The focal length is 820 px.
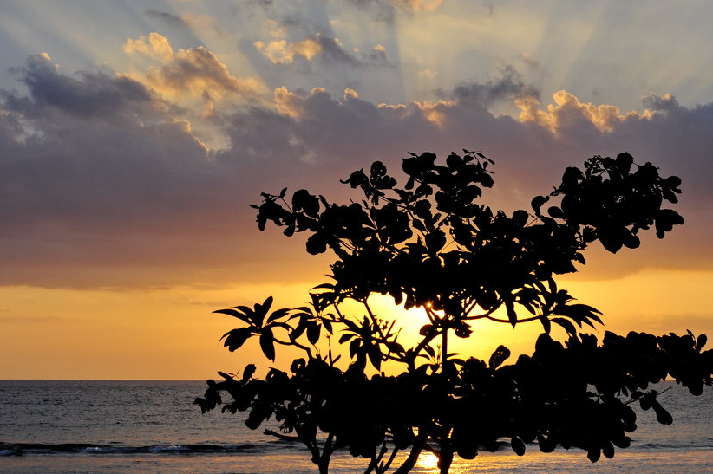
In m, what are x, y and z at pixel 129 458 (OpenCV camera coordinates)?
(-12.87, 12.61, 46.67)

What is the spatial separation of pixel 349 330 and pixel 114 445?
169ft

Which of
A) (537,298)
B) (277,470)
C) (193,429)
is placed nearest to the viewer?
(537,298)

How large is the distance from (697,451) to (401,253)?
159 feet

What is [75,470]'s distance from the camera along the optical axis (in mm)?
39632

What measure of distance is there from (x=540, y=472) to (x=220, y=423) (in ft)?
149

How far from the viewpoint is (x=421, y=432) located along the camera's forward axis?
814cm

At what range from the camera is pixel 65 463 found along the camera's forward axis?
4372 centimetres

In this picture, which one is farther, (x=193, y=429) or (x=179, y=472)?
(x=193, y=429)

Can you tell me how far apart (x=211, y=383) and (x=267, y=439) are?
52626 mm

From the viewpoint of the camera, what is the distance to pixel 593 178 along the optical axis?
8168mm

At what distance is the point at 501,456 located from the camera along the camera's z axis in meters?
42.8

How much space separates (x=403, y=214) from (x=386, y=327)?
1251 mm

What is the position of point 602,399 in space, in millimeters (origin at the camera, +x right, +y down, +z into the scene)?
(2357, 1563, 7778)

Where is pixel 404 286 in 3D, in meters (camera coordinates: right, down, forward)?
(0.49, 0.51, 8.39)

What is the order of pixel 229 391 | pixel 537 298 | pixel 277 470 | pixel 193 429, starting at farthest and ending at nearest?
pixel 193 429
pixel 277 470
pixel 229 391
pixel 537 298

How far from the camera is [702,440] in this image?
57864 mm

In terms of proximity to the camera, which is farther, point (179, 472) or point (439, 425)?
point (179, 472)

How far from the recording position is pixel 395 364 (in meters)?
9.13

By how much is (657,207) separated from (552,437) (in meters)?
2.43

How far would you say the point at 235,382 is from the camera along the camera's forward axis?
922 cm

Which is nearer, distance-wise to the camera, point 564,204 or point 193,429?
point 564,204

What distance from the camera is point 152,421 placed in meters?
79.4
